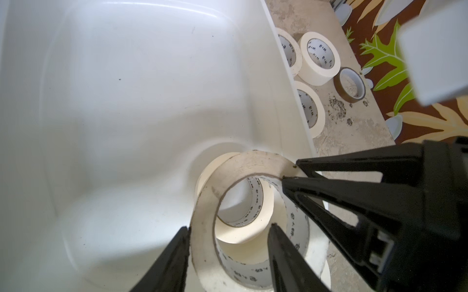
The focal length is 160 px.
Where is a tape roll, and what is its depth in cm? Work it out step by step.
Pixel: (319, 70)
Endpoints: (319, 33), (319, 85)
Apparent size = 85 − 33 = 52 px
True size ≈ 12.3 cm
Depth = focal length × true size / apparent size = 160 × 12.3 / 52 = 37.8 cm
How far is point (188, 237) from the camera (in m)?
0.09
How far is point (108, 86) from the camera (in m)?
0.25
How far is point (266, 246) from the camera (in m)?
0.22
